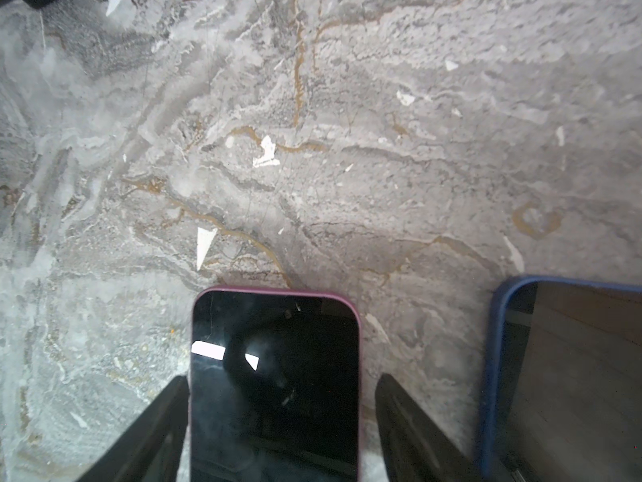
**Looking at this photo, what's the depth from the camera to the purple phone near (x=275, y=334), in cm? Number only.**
10.7

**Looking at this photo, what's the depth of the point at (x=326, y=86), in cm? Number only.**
11.6

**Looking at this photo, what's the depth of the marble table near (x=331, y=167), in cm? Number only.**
11.6

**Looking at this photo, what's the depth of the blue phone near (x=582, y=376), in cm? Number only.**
10.0

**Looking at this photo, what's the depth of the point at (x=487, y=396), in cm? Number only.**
10.3

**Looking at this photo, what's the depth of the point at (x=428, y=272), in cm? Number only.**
11.2

